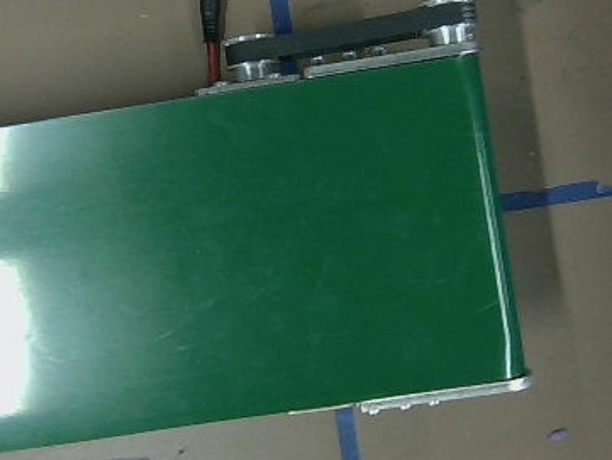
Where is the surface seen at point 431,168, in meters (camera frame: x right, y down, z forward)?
(0.057, -0.028, 0.351)

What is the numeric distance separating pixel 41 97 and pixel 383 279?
213 millimetres

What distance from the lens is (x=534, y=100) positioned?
1.347ft

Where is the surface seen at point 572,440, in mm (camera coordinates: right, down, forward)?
(144, 114, 429)

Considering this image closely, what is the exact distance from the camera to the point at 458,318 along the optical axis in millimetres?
356

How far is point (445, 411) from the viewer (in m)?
0.431

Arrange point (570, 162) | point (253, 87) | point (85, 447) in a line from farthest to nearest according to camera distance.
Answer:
point (85, 447) → point (570, 162) → point (253, 87)

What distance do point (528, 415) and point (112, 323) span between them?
0.225 meters

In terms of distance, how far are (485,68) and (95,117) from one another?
20.1 centimetres

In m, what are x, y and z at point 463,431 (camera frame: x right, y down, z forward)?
(0.086, 0.109, 0.431)

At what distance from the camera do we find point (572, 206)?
0.415 metres

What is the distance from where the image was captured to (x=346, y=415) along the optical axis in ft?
1.425

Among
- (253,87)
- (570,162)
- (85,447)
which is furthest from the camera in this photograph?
(85,447)

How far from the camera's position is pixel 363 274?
357 mm

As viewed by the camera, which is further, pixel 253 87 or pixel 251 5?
pixel 251 5

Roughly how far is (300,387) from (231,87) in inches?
5.60

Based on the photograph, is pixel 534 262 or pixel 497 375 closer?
pixel 497 375

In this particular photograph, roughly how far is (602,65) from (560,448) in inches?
8.19

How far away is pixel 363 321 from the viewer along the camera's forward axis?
14.13 inches

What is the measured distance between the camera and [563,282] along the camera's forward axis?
420 millimetres

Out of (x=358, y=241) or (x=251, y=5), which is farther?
(x=251, y=5)

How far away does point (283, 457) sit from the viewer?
439 millimetres

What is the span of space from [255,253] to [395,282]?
65 mm
